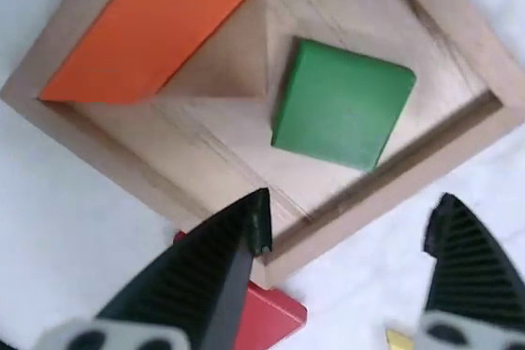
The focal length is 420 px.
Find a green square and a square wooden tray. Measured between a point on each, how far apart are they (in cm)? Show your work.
Green square: pixel (342, 102), depth ≈ 12.7 cm
Square wooden tray: pixel (473, 142), depth ≈ 13.4 cm
Difference across the image ≈ 4.4 cm
Depth difference = 13.4 - 12.7 = 0.7 cm
Total distance = √(difference across the image² + depth difference²) = √(4.4² + 0.7²) = 4.5 cm
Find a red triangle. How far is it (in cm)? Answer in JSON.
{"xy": [267, 321], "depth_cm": 18.0}
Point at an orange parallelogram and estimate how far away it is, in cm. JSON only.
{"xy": [146, 38], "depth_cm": 11.9}
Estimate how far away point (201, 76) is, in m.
0.128
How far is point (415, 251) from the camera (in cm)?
16.7
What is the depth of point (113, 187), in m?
0.158
